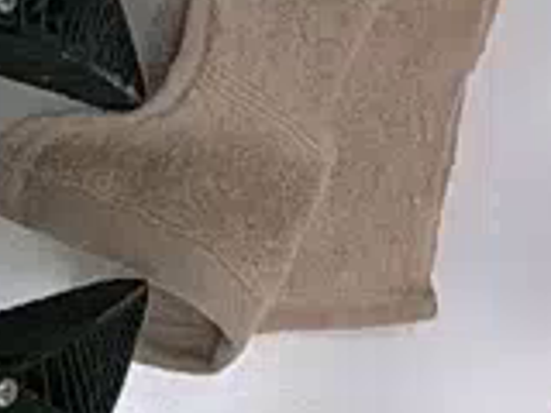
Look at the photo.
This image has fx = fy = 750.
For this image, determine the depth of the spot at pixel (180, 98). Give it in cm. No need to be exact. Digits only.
26
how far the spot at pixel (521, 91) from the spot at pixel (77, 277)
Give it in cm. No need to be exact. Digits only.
26
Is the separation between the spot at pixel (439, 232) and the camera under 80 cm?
yep
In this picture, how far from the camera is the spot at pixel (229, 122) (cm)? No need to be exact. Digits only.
28
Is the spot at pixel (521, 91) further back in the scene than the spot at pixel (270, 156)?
yep
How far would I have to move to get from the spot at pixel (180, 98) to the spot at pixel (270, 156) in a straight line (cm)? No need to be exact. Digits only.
4
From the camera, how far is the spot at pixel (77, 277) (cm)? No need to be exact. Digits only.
28
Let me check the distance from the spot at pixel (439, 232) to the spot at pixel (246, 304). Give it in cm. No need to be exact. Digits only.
15
